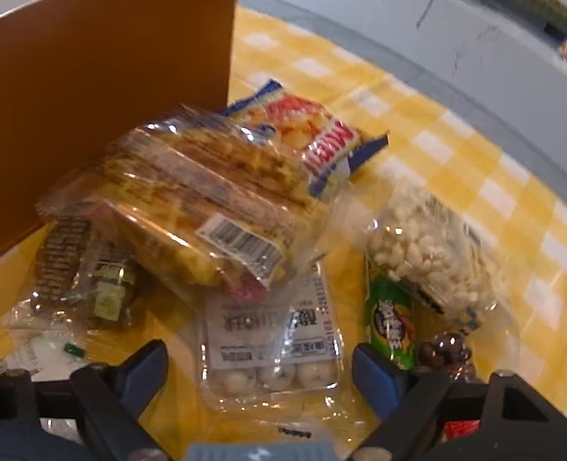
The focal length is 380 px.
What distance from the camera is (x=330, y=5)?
49.48 inches

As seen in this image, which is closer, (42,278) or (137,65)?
(42,278)

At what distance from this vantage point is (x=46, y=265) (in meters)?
0.143

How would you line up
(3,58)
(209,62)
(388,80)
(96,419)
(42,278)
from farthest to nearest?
(388,80) → (209,62) → (42,278) → (3,58) → (96,419)

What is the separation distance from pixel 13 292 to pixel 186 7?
0.544ft

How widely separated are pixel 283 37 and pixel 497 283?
28.5 centimetres

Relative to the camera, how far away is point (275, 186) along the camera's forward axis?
0.152m

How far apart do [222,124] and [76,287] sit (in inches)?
3.88

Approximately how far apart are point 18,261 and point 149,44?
0.128 metres

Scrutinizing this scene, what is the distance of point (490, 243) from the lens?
8.21 inches

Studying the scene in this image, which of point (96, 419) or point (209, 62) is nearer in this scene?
point (96, 419)

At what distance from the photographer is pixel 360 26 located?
48.57 inches

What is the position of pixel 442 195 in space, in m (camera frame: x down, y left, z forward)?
(-0.023, -0.100, 0.226)

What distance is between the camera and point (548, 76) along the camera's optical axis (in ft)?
2.889

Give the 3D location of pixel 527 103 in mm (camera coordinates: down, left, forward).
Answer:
(-414, -777, 982)

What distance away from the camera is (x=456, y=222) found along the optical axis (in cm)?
16.7

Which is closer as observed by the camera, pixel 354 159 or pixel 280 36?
pixel 354 159

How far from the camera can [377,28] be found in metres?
1.196

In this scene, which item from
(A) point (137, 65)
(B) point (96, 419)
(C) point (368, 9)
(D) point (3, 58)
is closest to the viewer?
(B) point (96, 419)

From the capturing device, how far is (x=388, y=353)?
0.143 meters

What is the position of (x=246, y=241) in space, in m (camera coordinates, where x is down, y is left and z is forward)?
(0.004, 0.013, 0.132)

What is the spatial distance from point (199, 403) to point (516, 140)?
124.6cm

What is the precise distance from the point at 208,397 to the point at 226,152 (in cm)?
9.9
